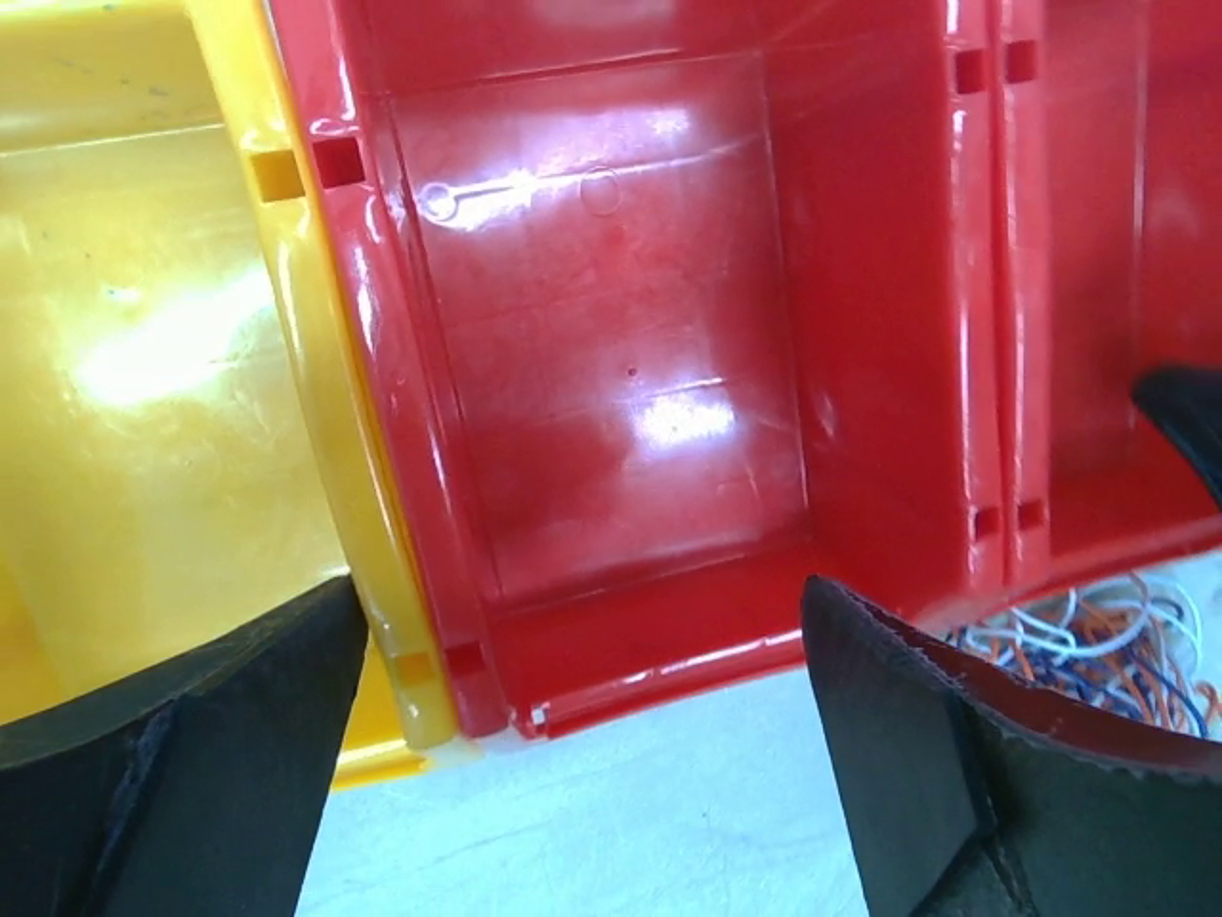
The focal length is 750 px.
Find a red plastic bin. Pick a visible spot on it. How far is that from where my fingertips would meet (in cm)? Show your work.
Where the fingertips would meet: pixel (581, 587), depth ≈ 14.8 cm
Red plastic bin: pixel (663, 247), depth ≈ 20.4 cm
Ahead = object depth - fingertip depth = 20.4 - 14.8 = 5.6 cm
Right of the fingertips ≈ 1.9 cm
Down from the fingertips ≈ -8.4 cm
Straight-line distance = sqrt(ahead^2 + right^2 + down^2) = sqrt(5.6^2 + 1.9^2 + (-8.4)^2) = 10.3 cm
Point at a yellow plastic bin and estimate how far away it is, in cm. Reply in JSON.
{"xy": [184, 488], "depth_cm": 19.6}
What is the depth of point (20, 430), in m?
0.184
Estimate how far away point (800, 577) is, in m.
0.216
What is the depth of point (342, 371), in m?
0.122
